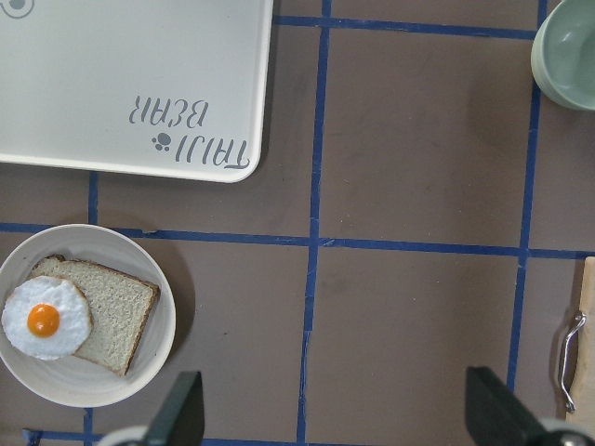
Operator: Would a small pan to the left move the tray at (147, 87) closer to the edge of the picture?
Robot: no
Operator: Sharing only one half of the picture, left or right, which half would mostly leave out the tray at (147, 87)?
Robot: right
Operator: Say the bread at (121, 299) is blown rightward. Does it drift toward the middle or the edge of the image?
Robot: the middle
